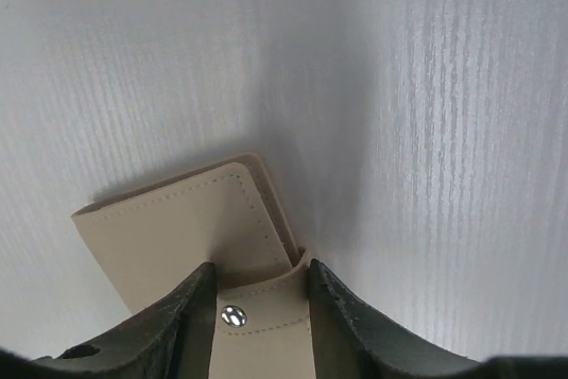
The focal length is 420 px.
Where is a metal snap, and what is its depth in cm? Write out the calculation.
Location: (234, 316)
Edges: (224, 307), (243, 325)
Size in the image = √((243 − 224)² + (325 − 307)²) = 26 px
Physical size ≈ 1.0 cm
Distance = focal length × physical size / size in the image = 420 × 1.0 / 26 = 16.2 cm
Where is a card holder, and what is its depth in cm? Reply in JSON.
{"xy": [190, 235], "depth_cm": 14.9}
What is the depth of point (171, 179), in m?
0.15
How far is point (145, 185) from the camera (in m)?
0.16
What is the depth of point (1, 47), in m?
0.14
